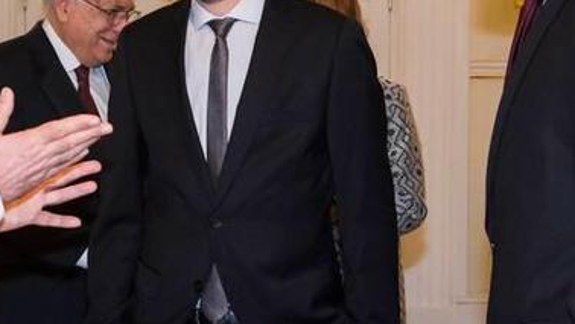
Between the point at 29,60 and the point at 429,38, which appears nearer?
the point at 29,60

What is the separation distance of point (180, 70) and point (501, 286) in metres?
1.22

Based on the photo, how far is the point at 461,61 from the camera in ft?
19.0

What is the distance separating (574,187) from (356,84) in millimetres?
1124

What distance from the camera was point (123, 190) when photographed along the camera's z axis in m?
3.12

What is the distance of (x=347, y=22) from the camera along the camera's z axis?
3.15 meters

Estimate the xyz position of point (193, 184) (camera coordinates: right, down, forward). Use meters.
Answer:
(-0.21, 0.05, 2.99)

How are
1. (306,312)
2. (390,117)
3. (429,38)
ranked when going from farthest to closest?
(429,38)
(390,117)
(306,312)

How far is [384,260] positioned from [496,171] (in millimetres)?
1017

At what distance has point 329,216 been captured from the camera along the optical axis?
3.15 metres

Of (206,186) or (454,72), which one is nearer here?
(206,186)

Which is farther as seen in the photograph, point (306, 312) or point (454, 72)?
point (454, 72)

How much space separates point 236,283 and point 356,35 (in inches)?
25.7

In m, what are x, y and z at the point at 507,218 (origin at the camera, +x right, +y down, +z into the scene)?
(0.34, 0.09, 2.09)

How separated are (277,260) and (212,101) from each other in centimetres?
40

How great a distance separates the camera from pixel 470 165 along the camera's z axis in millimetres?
5852

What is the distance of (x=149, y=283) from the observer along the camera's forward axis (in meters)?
3.01

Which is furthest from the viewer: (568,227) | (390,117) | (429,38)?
(429,38)

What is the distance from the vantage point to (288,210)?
2998 millimetres

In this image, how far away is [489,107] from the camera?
5859 mm

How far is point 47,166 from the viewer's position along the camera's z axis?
7.55ft

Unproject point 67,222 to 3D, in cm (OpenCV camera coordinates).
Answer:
(-42, 12, 259)

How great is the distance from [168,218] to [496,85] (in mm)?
3103
